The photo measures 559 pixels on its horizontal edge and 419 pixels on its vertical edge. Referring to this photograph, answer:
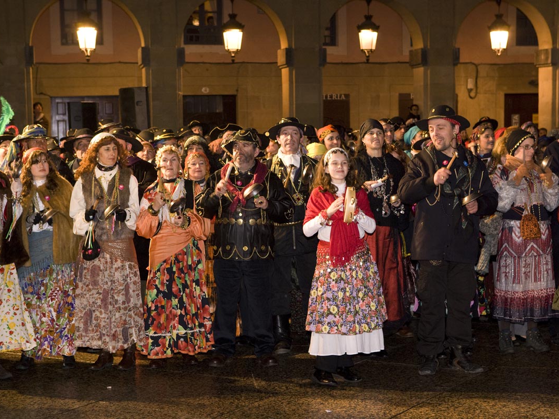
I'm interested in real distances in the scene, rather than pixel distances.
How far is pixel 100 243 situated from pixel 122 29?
1797cm

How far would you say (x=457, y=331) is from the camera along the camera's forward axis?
699cm

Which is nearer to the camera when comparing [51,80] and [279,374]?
[279,374]

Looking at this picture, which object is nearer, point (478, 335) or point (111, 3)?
point (478, 335)

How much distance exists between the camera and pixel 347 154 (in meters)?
6.79

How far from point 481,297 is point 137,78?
17.1m

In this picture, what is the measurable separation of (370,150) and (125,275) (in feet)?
8.79

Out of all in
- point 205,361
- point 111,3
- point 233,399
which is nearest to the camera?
point 233,399

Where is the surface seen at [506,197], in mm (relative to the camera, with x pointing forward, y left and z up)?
(7528, -2086, 108)

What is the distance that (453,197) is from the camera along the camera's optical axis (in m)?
6.94

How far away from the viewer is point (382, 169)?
8103 mm

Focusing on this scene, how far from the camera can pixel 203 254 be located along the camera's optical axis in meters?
7.55

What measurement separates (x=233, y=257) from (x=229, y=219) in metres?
0.35

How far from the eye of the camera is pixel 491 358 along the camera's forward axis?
7379 mm

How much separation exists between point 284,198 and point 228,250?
2.23ft

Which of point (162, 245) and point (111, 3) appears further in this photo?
point (111, 3)

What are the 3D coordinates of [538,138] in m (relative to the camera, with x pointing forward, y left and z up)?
(11.21, -3.54, 0.97)

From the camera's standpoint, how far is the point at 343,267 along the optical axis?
6563 millimetres

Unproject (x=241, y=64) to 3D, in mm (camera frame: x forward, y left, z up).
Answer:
(24379, 1130, 4284)

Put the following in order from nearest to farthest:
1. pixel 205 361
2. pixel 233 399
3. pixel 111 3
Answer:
1. pixel 233 399
2. pixel 205 361
3. pixel 111 3

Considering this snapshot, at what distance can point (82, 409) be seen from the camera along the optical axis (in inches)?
239

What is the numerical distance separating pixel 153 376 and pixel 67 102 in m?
18.5

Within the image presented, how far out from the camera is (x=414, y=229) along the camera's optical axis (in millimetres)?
7280
